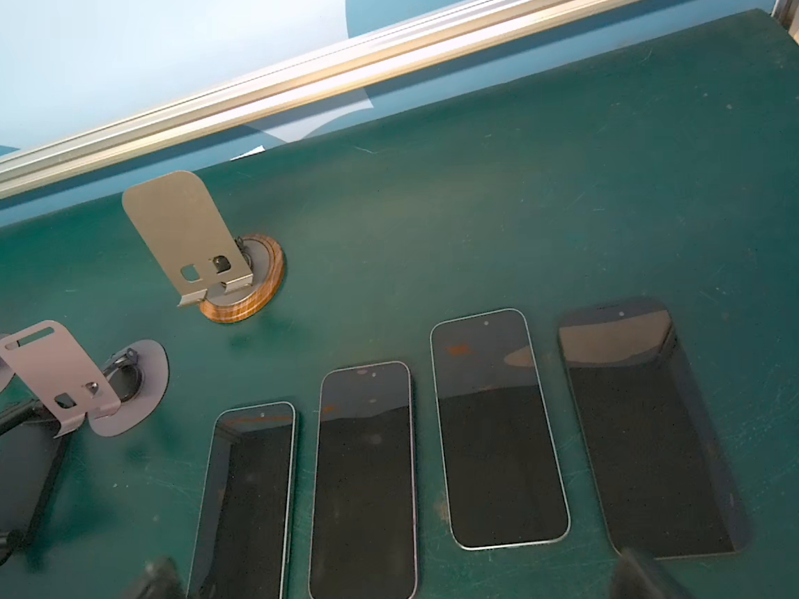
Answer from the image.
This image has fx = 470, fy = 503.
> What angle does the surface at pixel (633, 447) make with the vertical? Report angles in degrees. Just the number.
89
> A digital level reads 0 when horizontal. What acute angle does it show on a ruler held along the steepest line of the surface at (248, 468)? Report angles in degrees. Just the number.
1
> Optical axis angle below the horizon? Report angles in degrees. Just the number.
53
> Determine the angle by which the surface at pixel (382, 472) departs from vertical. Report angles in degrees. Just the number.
90
